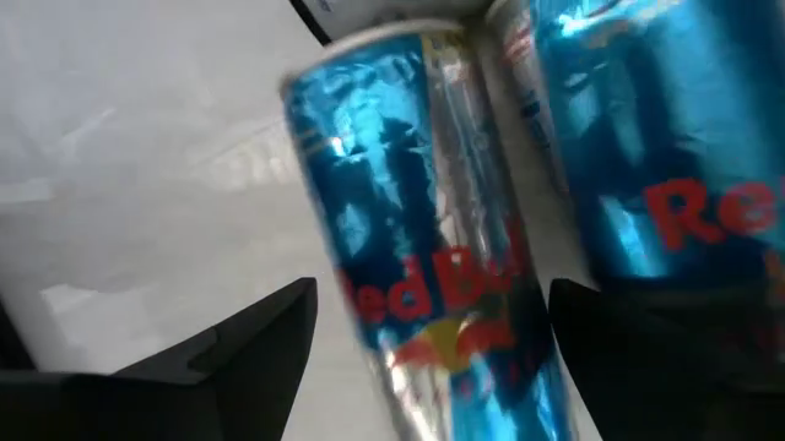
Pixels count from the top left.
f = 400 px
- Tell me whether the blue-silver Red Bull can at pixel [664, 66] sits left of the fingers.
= no
